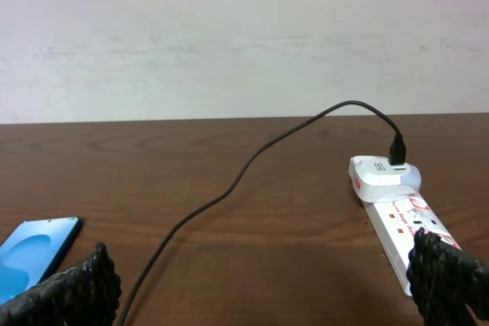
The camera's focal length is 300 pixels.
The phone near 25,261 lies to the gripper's left.
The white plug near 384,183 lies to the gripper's right.
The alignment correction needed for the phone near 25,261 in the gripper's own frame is 23.8 centimetres left and 14.7 centimetres down.
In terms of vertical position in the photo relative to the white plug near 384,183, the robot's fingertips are further down.
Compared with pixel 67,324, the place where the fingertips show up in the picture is higher.
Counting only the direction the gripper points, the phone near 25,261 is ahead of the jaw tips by 16.2 centimetres.
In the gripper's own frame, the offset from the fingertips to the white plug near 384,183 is 13.9 centimetres right, 8.1 centimetres down and 21.3 centimetres forward.
